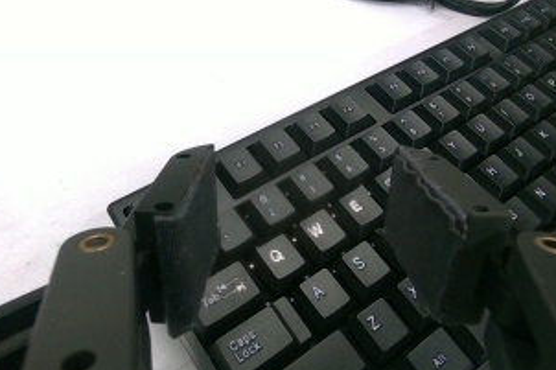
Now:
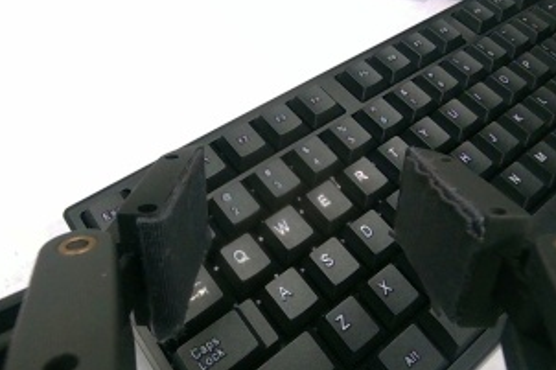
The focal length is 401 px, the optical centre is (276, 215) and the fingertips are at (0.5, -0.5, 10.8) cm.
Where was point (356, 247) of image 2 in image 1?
[385, 252]
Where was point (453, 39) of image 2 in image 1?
[481, 56]
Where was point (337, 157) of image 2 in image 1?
[369, 165]
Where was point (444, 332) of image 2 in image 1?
[471, 337]
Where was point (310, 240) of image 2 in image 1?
[342, 243]
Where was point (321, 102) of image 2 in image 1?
[353, 112]
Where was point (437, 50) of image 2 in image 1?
[464, 67]
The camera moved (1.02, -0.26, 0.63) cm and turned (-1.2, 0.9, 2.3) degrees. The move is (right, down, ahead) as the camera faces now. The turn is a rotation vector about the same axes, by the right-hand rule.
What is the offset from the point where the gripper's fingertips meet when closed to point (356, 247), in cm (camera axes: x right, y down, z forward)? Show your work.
In image 1: (385, 252)
Lens distortion: small
Without the rotation = (385, 252) rotated by (1.2, -0.9, -2.3) degrees = (379, 239)
Disparity in x = 379 - 356 = 23 px
Pixels from centre = 379 - 276 = 103 px
Depth = (focal length * move right - pixels from centre * move ahead) / disparity = (401 * 1.02 - 103 * 0.63) / 23 = (409.02 - 64.89) / 23 = 344.13 / 23 = 15.0 cm
Right of the camera = (x - centre x) * depth / focal length = (356 - 276) * 15.0 / 401 = 3.0 cm
Down from the camera = (y - centre y) * depth / focal length = (247 - 215) * 15.0 / 401 = 1.2 cm
From the fingertips = (right, down, depth) - fingertips = (3.0, 1.2, 15.0) - (0.5, -0.5, 10.8) = (2.5, 1.7, 4.2) cm
Between the fingers? no
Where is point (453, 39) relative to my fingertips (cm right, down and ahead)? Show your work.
In image 1: (481, 56)
Lens distortion: small
Without the rotation = (481, 56) rotated by (1.2, -0.9, -2.3) degrees = (468, 39)
Disparity in x = 468 - 453 = 15 px
Pixels from centre = 468 - 276 = 192 px
Depth = (focal length * move right - pixels from centre * move ahead) / disparity = (401 * 1.02 - 192 * 0.63) / 15 = (409.02 - 120.96) / 15 = 288.06 / 15 = 19.2 cm
Right of the camera = (x - centre x) * depth / focal length = (453 - 276) * 19.2 / 401 = 8.5 cm
Down from the camera = (y - centre y) * depth / focal length = (39 - 215) * 19.2 / 401 = -8.4 cm
From the fingertips = (right, down, depth) - fingertips = (8.5, -8.4, 19.2) - (0.5, -0.5, 10.8) = (8.0, -7.9, 8.4) cm
Between the fingers? no
